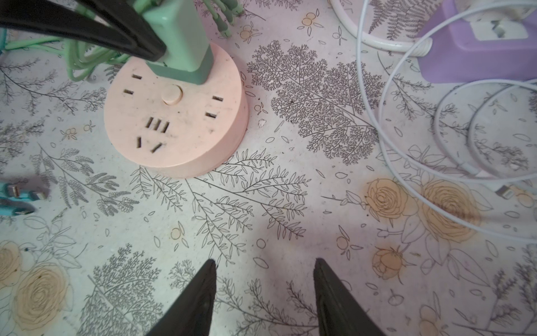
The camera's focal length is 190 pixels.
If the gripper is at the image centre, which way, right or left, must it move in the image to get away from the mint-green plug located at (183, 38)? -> Right.
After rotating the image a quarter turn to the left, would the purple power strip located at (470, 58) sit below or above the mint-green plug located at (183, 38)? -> Above.
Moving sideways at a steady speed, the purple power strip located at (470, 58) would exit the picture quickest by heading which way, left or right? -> Right.
